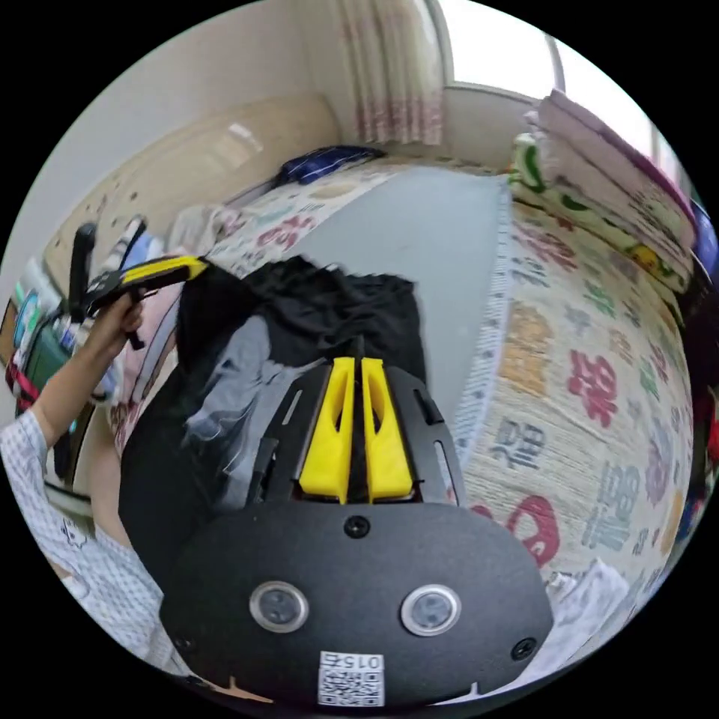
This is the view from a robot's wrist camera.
camera proximity point 305,178 vs point 492,474: Point 492,474
z offset point 206,396 from point 449,400: 2.9 inches
sensor-to-point 232,475 distance: 12.1 inches
depth of point 454,240: 20.0 inches
